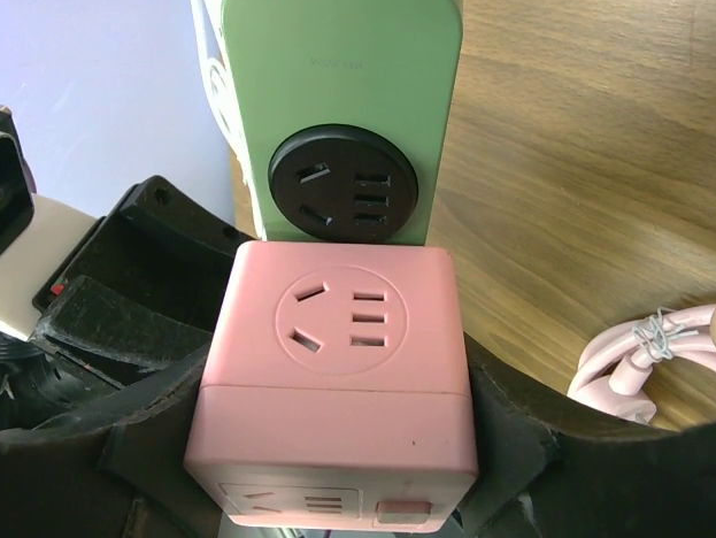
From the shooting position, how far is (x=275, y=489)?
97mm

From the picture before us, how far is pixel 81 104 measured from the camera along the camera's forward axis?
0.505 meters

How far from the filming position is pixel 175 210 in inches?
7.75

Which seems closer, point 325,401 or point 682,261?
point 325,401

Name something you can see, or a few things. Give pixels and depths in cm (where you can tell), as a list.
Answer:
- green strip (341, 54): 9.1 cm
- cube (337, 341): 10.4 cm
- pink cable (652, 341)

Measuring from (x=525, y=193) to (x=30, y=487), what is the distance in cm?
22.2

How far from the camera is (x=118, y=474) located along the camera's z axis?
3.11 inches

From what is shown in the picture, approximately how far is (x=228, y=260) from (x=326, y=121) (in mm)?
115

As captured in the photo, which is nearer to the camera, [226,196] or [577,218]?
[577,218]

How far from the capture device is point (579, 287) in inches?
8.62

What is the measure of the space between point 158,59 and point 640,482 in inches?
23.56

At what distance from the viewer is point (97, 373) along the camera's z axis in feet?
0.521

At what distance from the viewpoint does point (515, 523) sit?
0.091 metres

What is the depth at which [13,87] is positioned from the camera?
465 mm

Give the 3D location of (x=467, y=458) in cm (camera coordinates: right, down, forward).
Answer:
(2.2, 3.7, 8.9)

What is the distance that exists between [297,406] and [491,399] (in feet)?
0.138

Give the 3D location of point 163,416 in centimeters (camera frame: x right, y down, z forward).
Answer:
(-3.9, 3.0, 9.0)

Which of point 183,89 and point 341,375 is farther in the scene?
point 183,89
